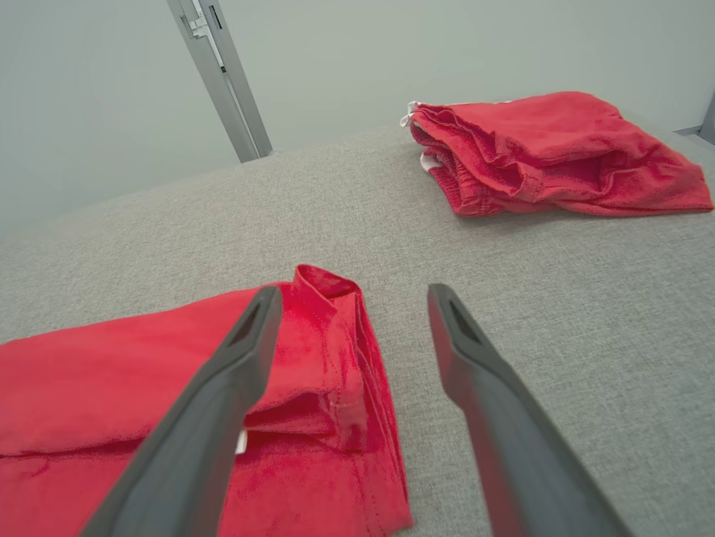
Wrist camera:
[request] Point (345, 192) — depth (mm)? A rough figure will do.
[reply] 311
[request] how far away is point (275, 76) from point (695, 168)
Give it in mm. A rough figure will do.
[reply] 588
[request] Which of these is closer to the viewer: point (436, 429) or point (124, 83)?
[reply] point (436, 429)
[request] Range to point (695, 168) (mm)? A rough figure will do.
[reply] 224
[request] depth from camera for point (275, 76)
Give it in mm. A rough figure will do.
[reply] 617
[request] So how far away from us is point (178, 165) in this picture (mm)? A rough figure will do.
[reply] 689
